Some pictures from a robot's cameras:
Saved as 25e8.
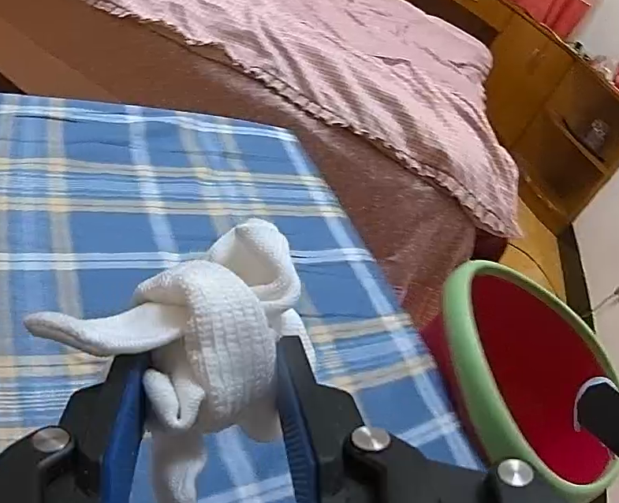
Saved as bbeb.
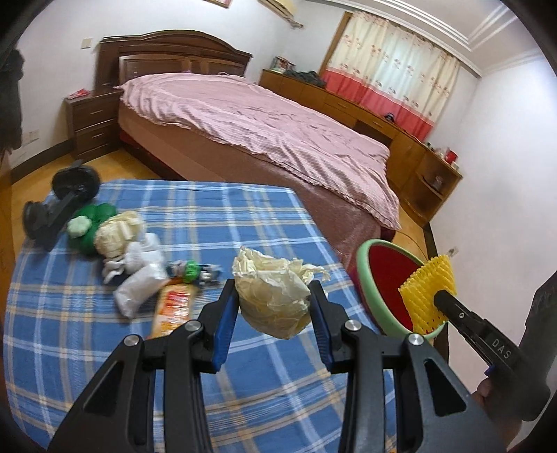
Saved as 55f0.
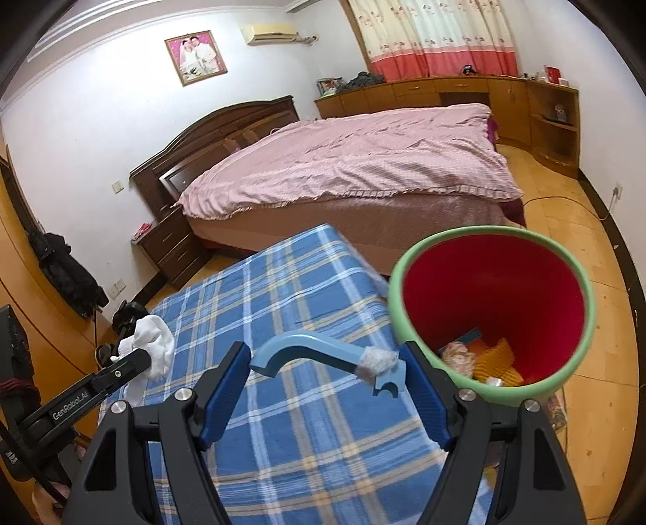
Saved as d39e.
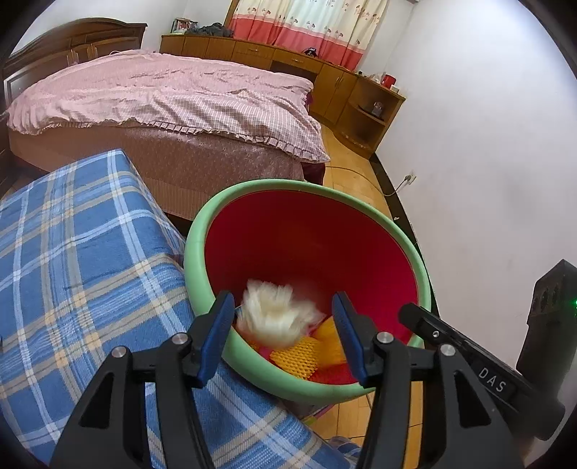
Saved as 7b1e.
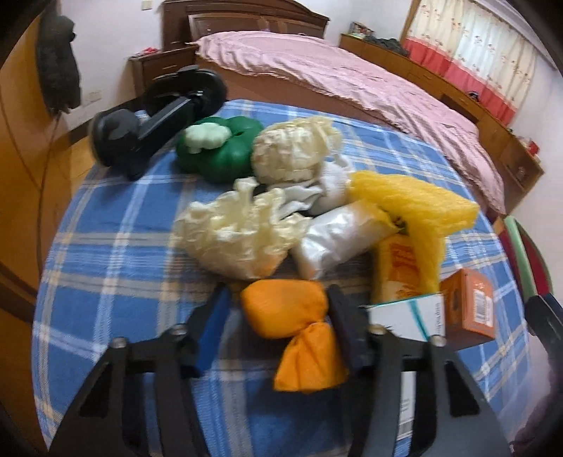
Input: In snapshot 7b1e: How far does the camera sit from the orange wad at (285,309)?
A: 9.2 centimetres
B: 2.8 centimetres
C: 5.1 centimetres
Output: A
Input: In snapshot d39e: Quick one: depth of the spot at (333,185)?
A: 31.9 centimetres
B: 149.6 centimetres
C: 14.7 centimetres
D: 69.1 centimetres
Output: B
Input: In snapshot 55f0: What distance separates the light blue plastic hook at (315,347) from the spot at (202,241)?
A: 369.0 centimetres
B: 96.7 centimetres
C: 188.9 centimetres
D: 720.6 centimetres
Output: C
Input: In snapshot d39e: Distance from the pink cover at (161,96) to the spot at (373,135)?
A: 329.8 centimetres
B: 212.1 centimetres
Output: B
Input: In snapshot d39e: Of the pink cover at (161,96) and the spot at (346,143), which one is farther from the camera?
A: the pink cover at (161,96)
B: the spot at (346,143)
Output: B
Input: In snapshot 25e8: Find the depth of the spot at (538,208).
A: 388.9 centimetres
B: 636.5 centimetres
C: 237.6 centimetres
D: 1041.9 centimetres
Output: C
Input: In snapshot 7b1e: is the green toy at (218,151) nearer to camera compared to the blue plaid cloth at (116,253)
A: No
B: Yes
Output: A
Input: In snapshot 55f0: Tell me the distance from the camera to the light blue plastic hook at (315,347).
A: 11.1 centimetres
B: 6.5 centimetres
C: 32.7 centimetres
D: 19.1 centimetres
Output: A
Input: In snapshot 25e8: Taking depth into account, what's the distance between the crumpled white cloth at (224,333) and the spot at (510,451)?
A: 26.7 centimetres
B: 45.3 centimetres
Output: A
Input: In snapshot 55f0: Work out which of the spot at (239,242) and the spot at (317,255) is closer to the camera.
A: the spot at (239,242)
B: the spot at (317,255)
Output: B
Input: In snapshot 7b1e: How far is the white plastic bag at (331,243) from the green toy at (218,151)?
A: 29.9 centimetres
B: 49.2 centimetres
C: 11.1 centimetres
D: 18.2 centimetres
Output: C
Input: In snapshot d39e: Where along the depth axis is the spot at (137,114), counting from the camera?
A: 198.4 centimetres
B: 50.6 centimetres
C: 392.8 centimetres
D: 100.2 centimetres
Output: B
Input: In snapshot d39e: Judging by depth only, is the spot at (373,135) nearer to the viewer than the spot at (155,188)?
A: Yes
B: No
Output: B
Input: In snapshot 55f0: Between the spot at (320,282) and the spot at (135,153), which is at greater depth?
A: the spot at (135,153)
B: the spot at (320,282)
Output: A
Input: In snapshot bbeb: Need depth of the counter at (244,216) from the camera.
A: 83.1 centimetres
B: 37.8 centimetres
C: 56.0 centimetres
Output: B
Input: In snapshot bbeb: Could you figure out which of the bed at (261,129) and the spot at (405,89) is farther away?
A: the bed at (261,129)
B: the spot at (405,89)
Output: B
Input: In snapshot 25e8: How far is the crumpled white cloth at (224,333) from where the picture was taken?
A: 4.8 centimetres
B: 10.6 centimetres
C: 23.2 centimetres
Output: B
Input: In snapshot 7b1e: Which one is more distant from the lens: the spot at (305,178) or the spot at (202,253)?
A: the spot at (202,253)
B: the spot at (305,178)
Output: B
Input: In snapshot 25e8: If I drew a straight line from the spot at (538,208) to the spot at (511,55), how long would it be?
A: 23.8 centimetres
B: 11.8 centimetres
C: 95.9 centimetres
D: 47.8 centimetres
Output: C
